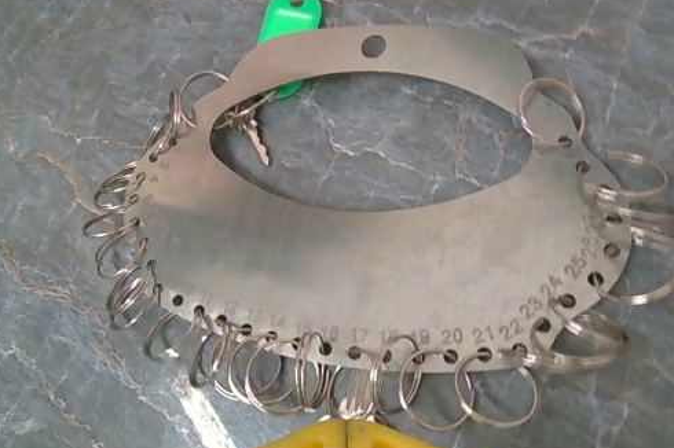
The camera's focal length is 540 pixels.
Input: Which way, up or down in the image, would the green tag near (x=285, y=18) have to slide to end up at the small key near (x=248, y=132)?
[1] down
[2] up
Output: 1
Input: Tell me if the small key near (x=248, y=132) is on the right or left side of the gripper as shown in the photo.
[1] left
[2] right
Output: 1
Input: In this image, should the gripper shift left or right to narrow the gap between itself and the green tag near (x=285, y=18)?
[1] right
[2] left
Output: 2
